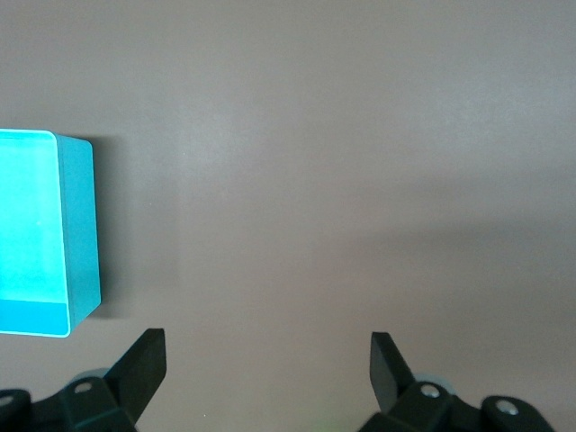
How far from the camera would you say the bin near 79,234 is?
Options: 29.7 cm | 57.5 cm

57.5 cm

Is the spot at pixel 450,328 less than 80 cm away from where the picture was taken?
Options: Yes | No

Yes

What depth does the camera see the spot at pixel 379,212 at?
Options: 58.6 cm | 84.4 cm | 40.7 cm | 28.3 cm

58.6 cm

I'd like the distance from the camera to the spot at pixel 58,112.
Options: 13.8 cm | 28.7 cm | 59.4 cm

59.4 cm

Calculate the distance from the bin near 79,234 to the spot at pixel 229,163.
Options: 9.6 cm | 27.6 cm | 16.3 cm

27.6 cm

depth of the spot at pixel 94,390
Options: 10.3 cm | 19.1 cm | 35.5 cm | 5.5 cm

10.3 cm

